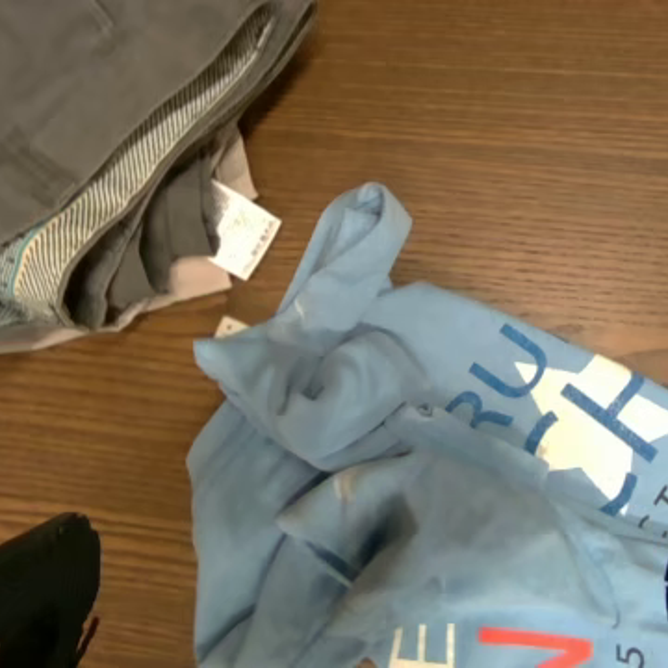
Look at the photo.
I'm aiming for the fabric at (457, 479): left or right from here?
Right
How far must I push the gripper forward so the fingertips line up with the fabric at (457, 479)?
About 6.1 in
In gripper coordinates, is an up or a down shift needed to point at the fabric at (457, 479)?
Down
